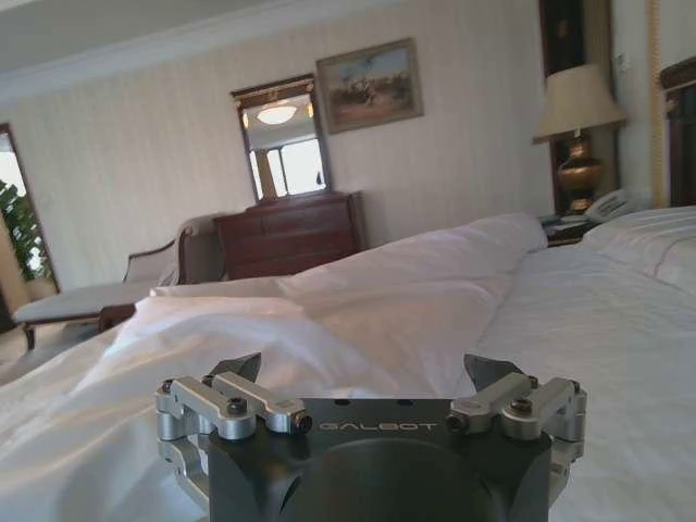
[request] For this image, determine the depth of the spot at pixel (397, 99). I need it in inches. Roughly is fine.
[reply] Close to 134 in.
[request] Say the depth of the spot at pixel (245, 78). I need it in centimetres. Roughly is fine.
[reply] Its depth is about 356 cm.
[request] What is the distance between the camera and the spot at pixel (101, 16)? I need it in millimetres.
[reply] 3087 mm, roughly.
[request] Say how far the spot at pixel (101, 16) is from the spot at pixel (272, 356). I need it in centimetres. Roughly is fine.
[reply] Around 369 cm.
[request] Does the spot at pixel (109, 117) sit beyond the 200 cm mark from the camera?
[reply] yes
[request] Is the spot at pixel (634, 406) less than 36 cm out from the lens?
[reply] no
